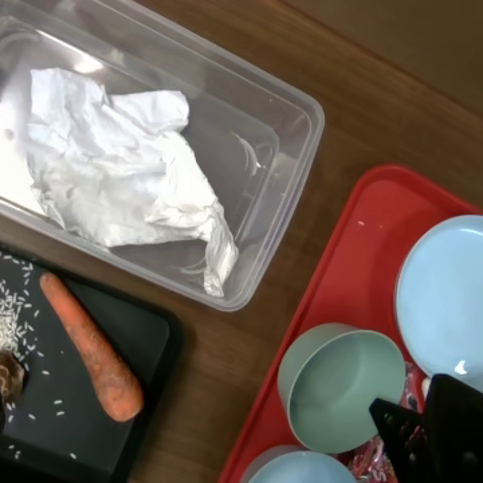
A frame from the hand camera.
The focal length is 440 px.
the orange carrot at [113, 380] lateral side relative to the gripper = Left
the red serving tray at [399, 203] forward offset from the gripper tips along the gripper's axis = 36.8cm
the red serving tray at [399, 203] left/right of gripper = Right
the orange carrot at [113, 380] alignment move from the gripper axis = Left: 8.8cm, down: 19.8cm
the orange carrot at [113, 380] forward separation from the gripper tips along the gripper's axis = 21.2cm
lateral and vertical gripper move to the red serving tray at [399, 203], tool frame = Right: 19.6cm, down: 9.5cm
